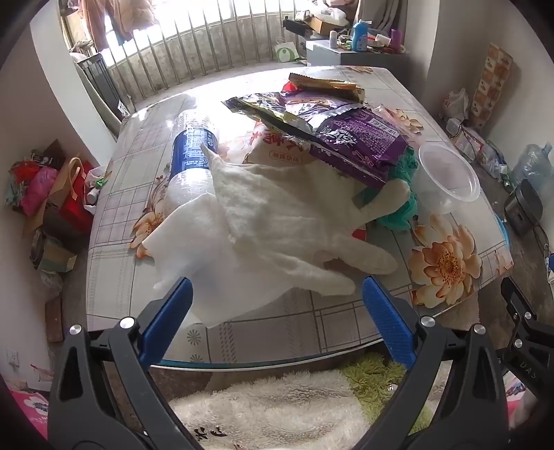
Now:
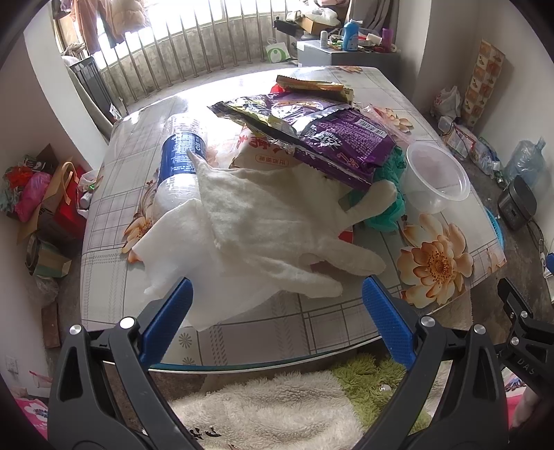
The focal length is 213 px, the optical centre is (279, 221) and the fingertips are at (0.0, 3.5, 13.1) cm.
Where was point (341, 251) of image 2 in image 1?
[354, 249]
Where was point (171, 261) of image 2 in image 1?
[183, 256]
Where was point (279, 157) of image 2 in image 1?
[293, 154]
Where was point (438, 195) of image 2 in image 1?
[449, 196]
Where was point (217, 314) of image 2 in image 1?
[228, 311]
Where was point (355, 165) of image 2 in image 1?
[369, 163]
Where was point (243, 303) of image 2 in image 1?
[256, 300]
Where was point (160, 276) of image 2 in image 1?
[171, 271]
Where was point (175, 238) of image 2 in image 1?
[187, 233]
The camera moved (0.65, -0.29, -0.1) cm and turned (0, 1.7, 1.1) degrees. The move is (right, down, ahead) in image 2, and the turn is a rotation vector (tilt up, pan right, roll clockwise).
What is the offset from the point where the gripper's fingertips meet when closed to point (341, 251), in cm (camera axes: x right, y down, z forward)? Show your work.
Same point in image 1: (354, 249)
Lens distortion: small
Without the rotation = (354, 249) rotated by (0, -1.7, -1.1) degrees = (347, 247)
Disparity in x = 347 - 341 = 6 px, too small to triangulate
Estimated depth ≈ 17.8 cm
Right of the camera ≈ 5.4 cm
Down from the camera ≈ 2.6 cm
From the fingertips = (right, down, depth) - fingertips = (5.4, 2.6, 17.8) - (0.0, 3.5, 13.1) = (5.4, -0.9, 4.7) cm
Is that point where the fingertips would close? no
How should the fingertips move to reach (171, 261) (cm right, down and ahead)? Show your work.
Same point in image 1: (183, 256)
Lens distortion: too large to triangulate
Estimated depth ≈ 15.3 cm
Right of the camera ≈ -8.7 cm
Down from the camera ≈ 3.2 cm
From the fingertips = (right, down, depth) - fingertips = (-8.7, 3.2, 15.3) - (0.0, 3.5, 13.1) = (-8.7, -0.3, 2.2) cm
Is that point where the fingertips would close? no
